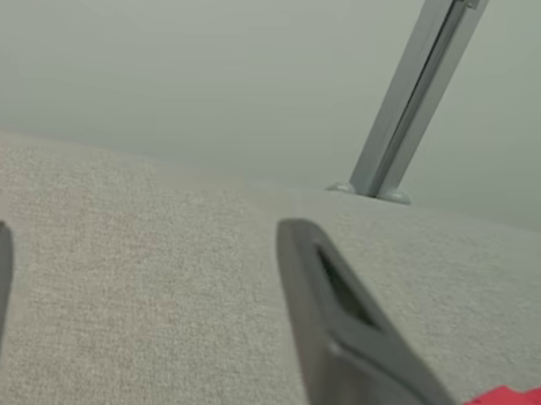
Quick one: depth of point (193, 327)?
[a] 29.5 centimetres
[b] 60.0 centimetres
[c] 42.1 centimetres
[a] 29.5 centimetres
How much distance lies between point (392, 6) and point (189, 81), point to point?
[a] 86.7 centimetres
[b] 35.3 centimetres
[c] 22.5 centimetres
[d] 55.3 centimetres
[c] 22.5 centimetres
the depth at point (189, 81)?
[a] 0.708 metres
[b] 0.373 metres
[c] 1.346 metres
[a] 0.708 metres
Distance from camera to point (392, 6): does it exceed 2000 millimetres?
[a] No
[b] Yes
[a] No
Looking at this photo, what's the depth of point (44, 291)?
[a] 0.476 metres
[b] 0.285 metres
[b] 0.285 metres
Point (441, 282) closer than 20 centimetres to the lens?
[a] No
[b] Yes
[a] No
